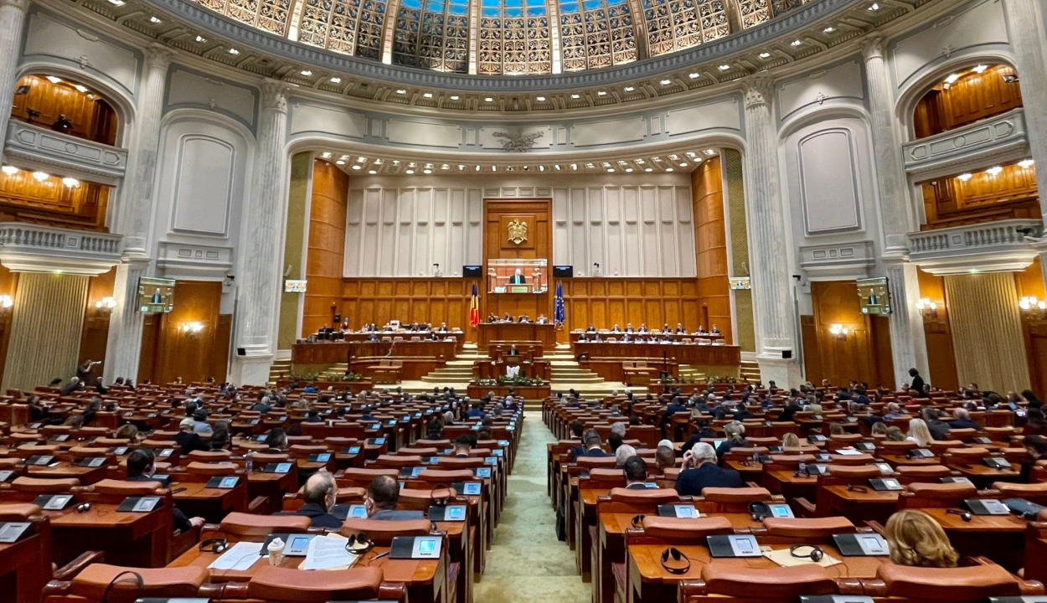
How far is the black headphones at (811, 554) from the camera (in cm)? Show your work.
Opposite edges: (789, 548), (824, 556)
Real size ~ 15.0 cm
Size in the image = sqrt((824 - 789)**2 + (556 - 548)**2) = 36 px
Focal length ~ 470 px
Distance = focal length * real size / size in the image = 470 * 15.0 / 36 = 195.8 cm
